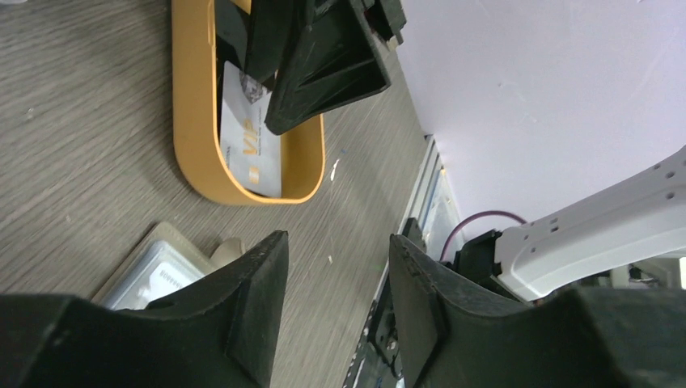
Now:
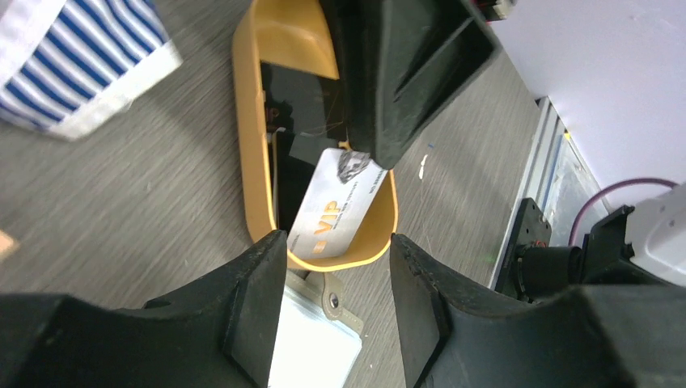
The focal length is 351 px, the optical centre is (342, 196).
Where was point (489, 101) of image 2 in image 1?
[391, 125]
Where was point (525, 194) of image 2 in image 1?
[410, 214]
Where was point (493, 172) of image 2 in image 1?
[389, 189]
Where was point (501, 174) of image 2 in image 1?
[395, 192]
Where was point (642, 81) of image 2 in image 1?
[500, 136]
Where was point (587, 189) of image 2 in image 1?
[452, 219]
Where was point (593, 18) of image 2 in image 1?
[475, 78]
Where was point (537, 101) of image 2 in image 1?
[425, 136]
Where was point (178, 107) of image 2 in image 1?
[88, 28]
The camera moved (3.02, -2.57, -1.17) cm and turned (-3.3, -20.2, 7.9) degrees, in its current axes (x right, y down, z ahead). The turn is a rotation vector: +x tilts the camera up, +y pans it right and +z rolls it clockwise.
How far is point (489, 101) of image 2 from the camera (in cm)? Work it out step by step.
Match in image 1: (391, 125)
Lens distortion: small
Without the rotation = (391, 125) rotated by (3.3, 20.2, -7.9) degrees = (517, 78)
Shift in x = 517 - 489 = 28 px
Pixels from centre = 517 - 342 = 175 px
Depth = (focal length * move right - pixels from centre * move ahead) / shift = (351 * 3.02 - 175 * (-1.17)) / 28 = (1060.02 - (-204.75)) / 28 = 1264.77 / 28 = 45.2 cm
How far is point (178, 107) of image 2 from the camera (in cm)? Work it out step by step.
Match in image 1: (88, 28)
Lens distortion: small
Without the rotation = (88, 28) rotated by (3.3, 20.2, -7.9) degrees = (222, 57)
Shift in y = 57 - 107 = -50 px
Pixels from centre = 57 - 196 = -139 px
Depth = (focal length * move down - pixels from centre * move ahead) / shift = (351 * (-2.57) - (-139) * (-1.17)) / (-50) = (-902.07 - 162.63) / (-50) = -1064.7 / (-50) = 21.3 cm
